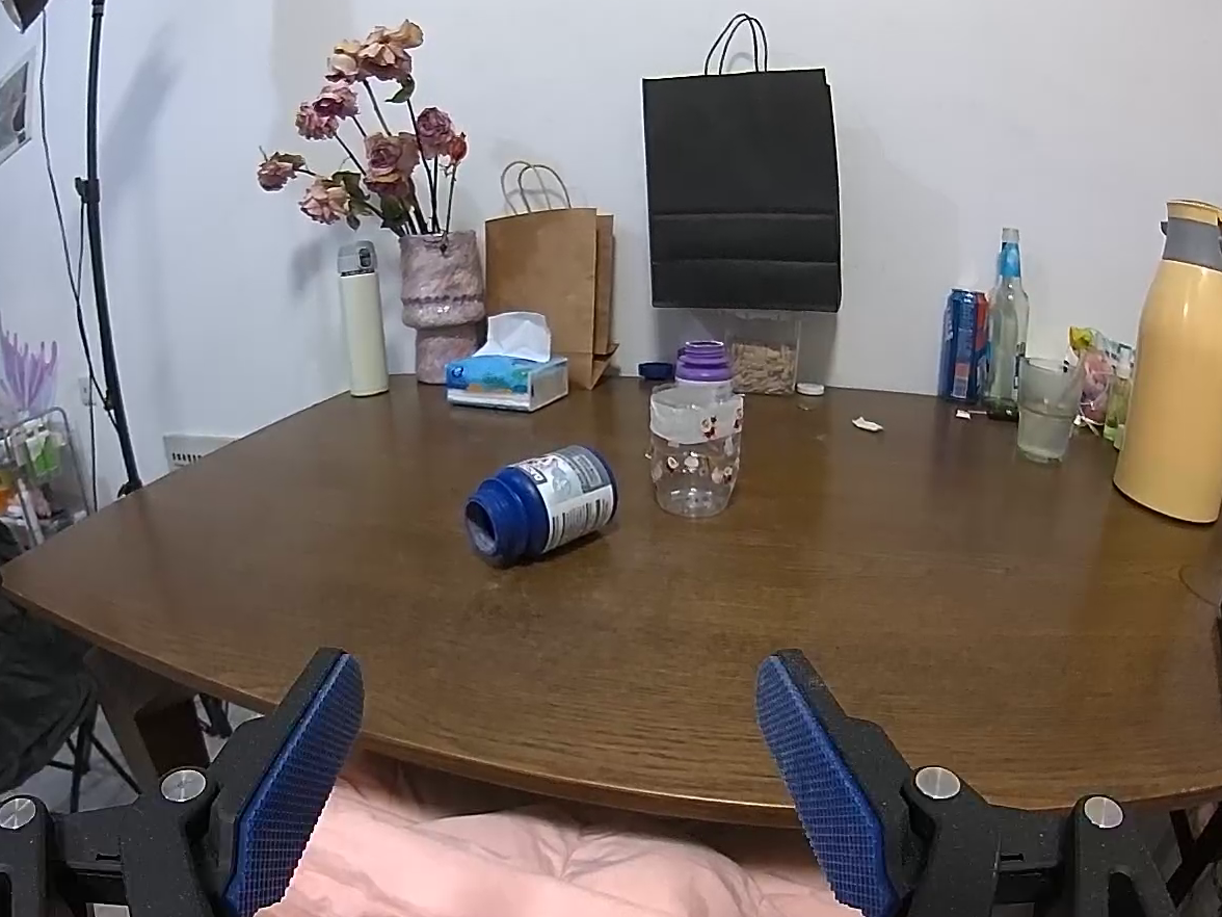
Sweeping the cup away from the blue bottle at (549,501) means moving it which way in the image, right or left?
Right.

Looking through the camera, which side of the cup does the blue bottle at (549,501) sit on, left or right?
Left.

